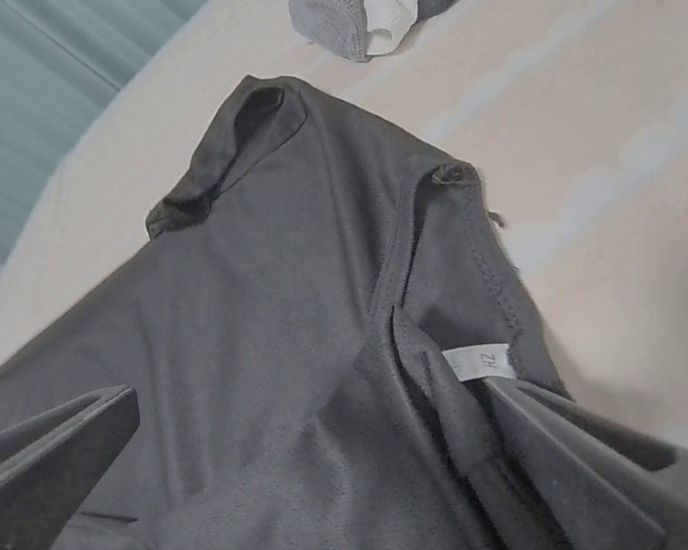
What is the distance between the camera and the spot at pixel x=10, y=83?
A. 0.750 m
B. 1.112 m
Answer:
B. 1.112 m
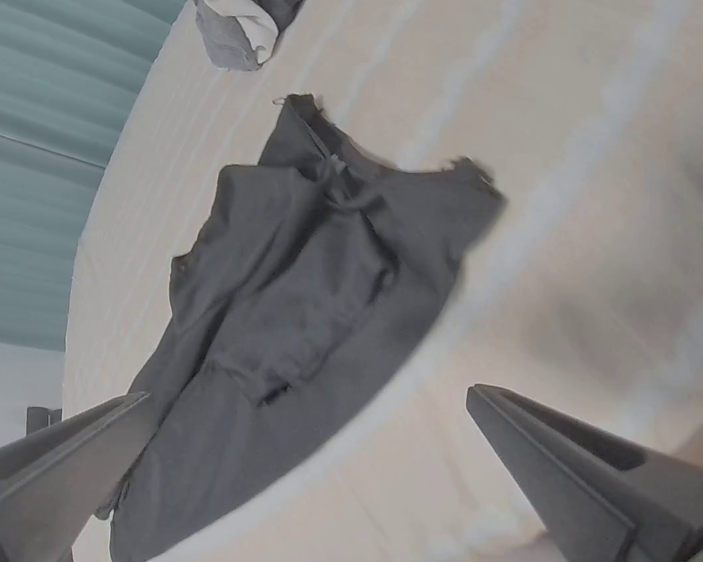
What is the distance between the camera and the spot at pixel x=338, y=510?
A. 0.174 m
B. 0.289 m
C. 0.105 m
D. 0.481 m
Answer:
A. 0.174 m
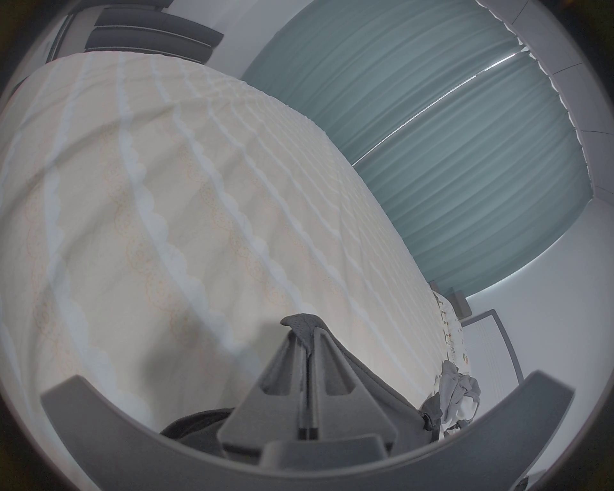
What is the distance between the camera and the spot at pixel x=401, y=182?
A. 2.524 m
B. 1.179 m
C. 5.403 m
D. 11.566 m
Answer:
B. 1.179 m
